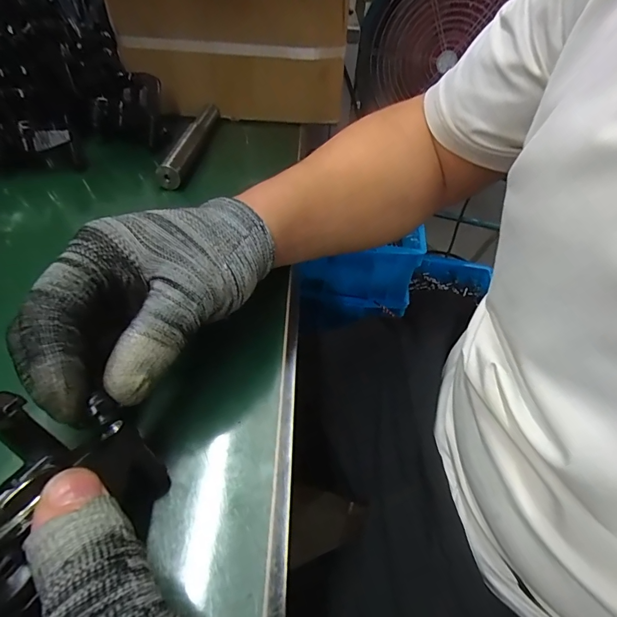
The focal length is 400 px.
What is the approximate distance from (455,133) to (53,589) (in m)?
0.330

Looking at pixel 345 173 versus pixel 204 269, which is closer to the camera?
pixel 204 269

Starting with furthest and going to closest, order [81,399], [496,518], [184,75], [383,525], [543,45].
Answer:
[184,75]
[383,525]
[496,518]
[543,45]
[81,399]

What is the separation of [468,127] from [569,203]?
0.139 m

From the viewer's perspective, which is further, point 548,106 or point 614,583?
point 548,106

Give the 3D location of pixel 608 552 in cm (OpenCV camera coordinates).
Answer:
(14.0, 11.4, 18.5)

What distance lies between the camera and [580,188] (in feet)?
0.544

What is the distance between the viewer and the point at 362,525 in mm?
320

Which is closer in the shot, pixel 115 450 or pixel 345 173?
pixel 115 450

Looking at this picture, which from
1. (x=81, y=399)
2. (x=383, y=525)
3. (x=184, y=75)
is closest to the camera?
(x=81, y=399)

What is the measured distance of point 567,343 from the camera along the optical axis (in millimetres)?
176

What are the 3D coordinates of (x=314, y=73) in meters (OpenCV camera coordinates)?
(0.007, -0.272, 0.458)

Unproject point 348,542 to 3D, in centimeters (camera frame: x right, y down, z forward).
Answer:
(3.2, 18.5, 31.4)

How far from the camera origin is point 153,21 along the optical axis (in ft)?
1.460

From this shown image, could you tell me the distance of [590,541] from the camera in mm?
191

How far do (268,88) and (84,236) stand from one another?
14.52 inches

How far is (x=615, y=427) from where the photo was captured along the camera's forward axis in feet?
0.505

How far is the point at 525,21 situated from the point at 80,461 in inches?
13.01

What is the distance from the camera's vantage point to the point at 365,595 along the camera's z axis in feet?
0.960

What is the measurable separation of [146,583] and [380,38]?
1.398 m

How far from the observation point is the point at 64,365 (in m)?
0.162

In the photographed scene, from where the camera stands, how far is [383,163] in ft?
1.000

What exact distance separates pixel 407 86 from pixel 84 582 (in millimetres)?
1471
